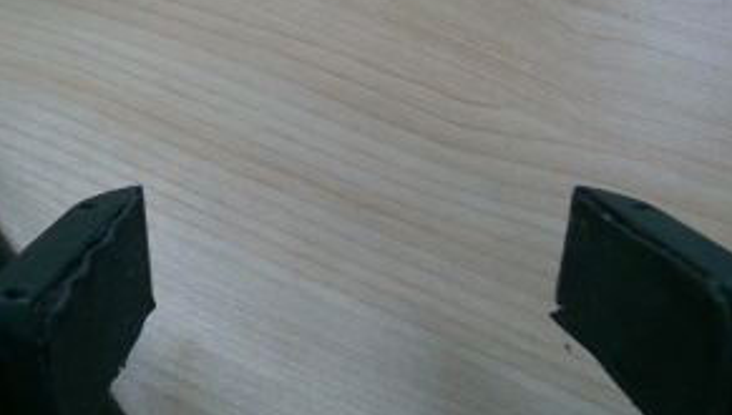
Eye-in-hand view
<question>Quick one: depth of pixel column 524, row 164?
[A] 0.04 m
[B] 0.16 m
[C] 0.34 m
[D] 0.07 m</question>
<answer>[B] 0.16 m</answer>
<question>Distance, pixel column 310, row 255 to pixel column 564, row 350?
[A] 0.03 m
[B] 0.06 m
[C] 0.14 m</question>
<answer>[B] 0.06 m</answer>
<question>How much distance separates the camera from pixel column 564, row 350?
[A] 0.13 m
[B] 0.08 m
[C] 0.05 m</question>
<answer>[A] 0.13 m</answer>
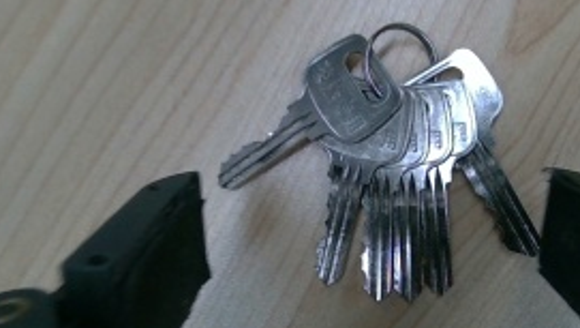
<question>Quick one: depth of pixel column 467, row 48?
[A] 0.06 m
[B] 0.11 m
[C] 0.04 m
[D] 0.08 m</question>
<answer>[B] 0.11 m</answer>
<question>Distance, pixel column 420, row 209 to pixel column 245, row 269?
[A] 0.10 m
[B] 0.21 m
[C] 0.05 m
[D] 0.02 m</question>
<answer>[C] 0.05 m</answer>
<question>How much distance separates the camera from pixel column 420, row 209?
[A] 0.05 m
[B] 0.11 m</question>
<answer>[B] 0.11 m</answer>
